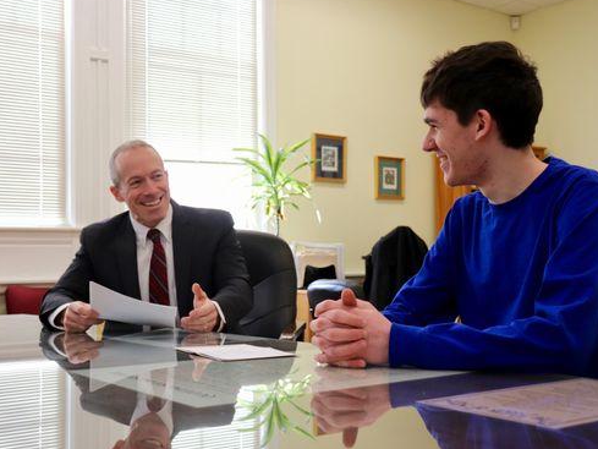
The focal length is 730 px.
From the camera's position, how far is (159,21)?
17.4ft

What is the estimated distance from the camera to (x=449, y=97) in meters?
1.60

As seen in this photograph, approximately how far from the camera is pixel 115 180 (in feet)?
8.99

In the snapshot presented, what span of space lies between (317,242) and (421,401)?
4892mm

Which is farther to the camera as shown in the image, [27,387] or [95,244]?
[95,244]

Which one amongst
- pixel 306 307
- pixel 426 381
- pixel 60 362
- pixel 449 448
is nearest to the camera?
pixel 449 448

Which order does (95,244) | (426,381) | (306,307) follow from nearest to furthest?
(426,381)
(95,244)
(306,307)

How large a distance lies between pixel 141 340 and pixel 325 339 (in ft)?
2.14

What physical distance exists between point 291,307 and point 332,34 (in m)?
4.07

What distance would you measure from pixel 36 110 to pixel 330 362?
3988 millimetres

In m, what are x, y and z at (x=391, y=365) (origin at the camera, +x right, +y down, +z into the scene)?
(0.17, 0.25, 1.31)

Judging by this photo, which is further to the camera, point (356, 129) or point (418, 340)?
point (356, 129)

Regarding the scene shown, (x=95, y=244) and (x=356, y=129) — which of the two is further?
(x=356, y=129)

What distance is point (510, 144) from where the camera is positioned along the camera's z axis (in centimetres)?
159

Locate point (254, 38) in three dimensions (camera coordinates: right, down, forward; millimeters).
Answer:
(-352, -1486, 5795)

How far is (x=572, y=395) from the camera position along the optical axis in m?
1.02

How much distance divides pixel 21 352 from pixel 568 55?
663cm

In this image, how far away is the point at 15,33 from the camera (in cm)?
469

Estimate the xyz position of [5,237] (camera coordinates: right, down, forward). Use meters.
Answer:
(-1.85, 0.08, 4.54)

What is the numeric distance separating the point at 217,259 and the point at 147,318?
0.70 m

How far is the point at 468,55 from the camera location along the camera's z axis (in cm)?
157

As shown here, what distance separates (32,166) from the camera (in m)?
4.73

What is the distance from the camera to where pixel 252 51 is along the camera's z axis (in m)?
5.77
